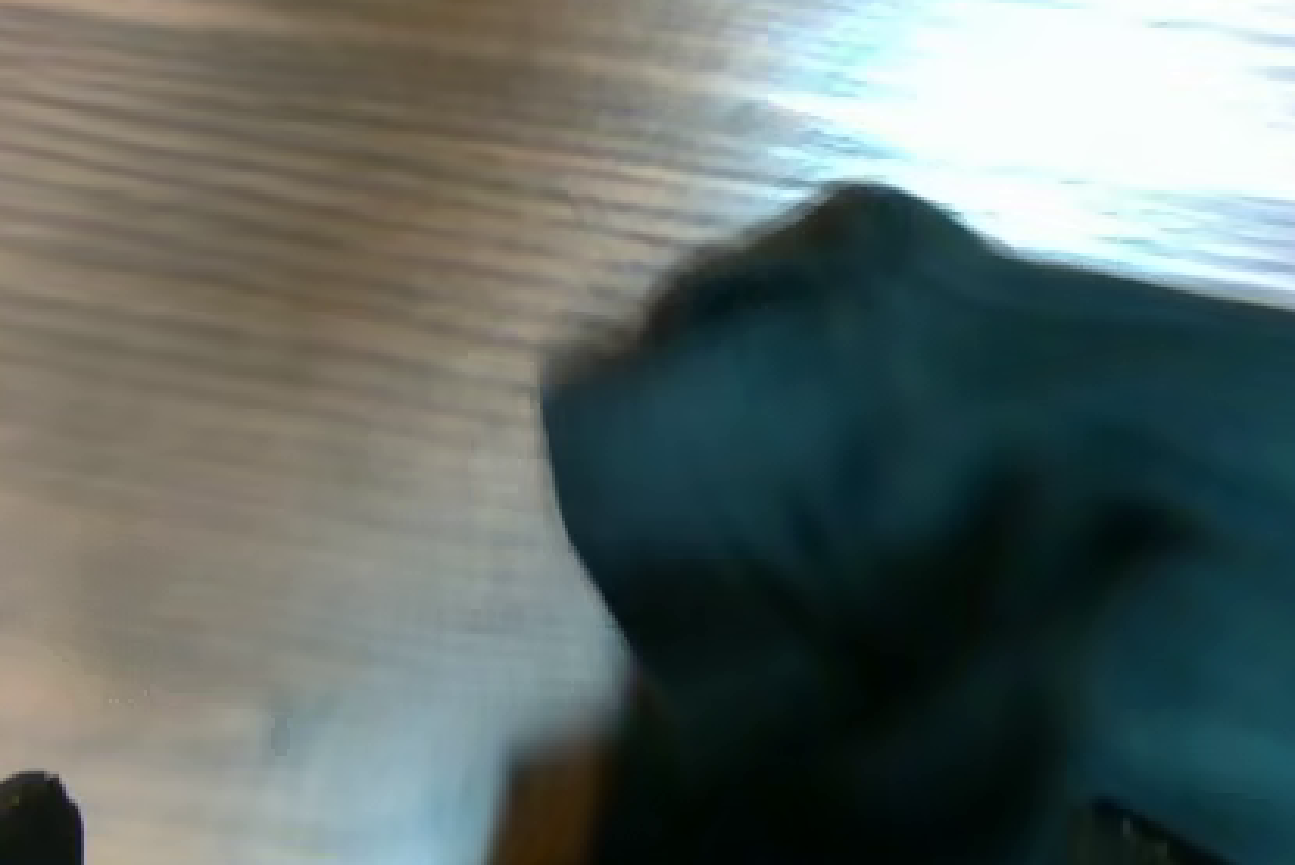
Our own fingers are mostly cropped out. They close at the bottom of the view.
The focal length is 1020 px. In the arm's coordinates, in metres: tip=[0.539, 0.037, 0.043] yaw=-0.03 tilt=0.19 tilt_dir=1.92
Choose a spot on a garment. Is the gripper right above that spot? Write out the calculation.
Garment: at (1050, 535)
Where the gripper would land: (587, 636)
Error right in the picture ≈ 0.057 m
Error up in the picture ≈ 0.018 m
Picture right, in the arm's axes = (cos(yaw), sin(yaw)) = (cos(-0.03), sin(-0.03)) = (1.000, -0.030)
Picture up, in the arm's axes = (-sin(yaw), cos(yaw)) = (0.030, 1.000)
Move = error right × picture right + error up × picture up = 0.057 × (1.000, -0.030) + 0.018 × (0.030, 1.000) = (0.058, 0.016) m
Goal = tip + move = (0.539, 0.037) + (0.058, 0.016) = (0.597, 0.053) m
Distance to move = √(0.058² + 0.016²) = 0.060 m
Lined up (within 0.02 m)? 0.060 ≥ 0.02, so no
